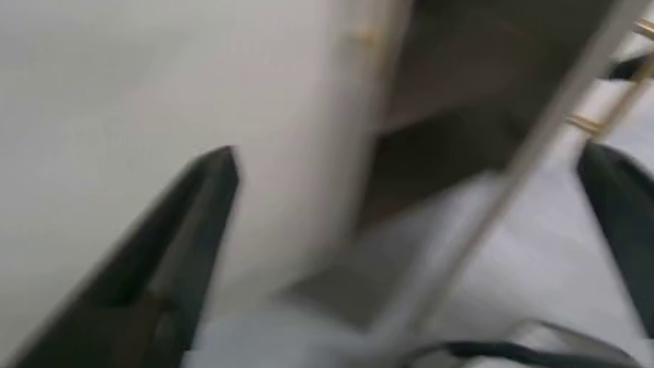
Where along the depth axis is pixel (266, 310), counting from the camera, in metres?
0.850 metres
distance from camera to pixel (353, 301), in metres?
0.878 metres
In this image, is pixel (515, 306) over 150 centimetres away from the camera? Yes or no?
No
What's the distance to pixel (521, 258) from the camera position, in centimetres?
97.3 centimetres
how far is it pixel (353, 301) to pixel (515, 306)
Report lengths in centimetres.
33.1 centimetres
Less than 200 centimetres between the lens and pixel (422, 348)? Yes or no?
Yes
